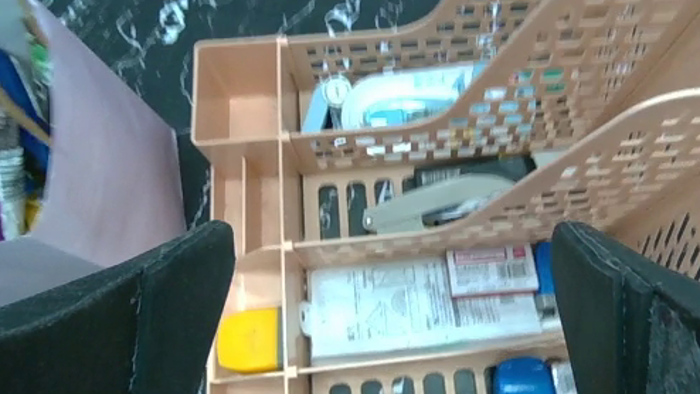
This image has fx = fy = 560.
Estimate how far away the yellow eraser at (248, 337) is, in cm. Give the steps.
True size ≈ 4.1 cm
Edge pixels: (247, 310), (250, 371)
Apparent size = sqrt((250 - 247)^2 + (371 - 310)^2) = 61 px
Distance = focal length * true size / apparent size = 560 * 4.1 / 61 = 37.6 cm
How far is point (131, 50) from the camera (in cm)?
51.5
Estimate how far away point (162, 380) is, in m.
0.105
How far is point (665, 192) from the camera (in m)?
0.348
